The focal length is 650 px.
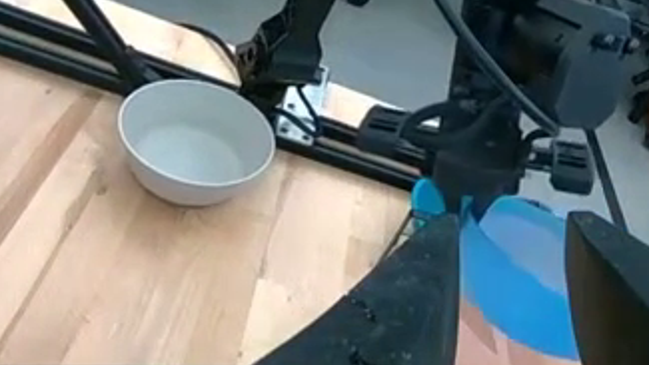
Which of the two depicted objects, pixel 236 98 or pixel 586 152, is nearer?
pixel 586 152

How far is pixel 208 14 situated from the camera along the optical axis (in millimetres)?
2632

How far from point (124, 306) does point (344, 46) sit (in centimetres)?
233.3

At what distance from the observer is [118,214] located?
0.73m

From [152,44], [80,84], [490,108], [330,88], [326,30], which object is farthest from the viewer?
[326,30]

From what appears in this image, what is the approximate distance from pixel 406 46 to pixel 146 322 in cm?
258.4

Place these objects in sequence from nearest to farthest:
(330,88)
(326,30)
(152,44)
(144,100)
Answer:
1. (144,100)
2. (152,44)
3. (330,88)
4. (326,30)

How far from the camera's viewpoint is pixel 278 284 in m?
0.73

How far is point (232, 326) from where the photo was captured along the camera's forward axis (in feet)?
2.23

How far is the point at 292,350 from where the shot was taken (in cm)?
6.5

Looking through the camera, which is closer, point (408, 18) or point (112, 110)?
point (112, 110)

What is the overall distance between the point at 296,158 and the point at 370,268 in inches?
7.32

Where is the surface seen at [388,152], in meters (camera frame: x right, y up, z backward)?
(0.051, 0.023, -0.500)

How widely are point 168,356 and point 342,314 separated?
1.970 ft

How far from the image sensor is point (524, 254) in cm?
58.2

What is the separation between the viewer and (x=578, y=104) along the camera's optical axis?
1.255ft

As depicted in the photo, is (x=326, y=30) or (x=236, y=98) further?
(x=326, y=30)

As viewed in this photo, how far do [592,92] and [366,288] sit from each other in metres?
0.35

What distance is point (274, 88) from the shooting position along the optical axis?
0.84 meters

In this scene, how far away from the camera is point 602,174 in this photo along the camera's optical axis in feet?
9.02

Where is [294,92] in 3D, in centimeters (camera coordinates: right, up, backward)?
(-3.9, 12.8, -93.1)

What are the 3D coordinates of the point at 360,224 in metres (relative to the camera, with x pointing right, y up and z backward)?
(0.049, -0.053, -0.835)
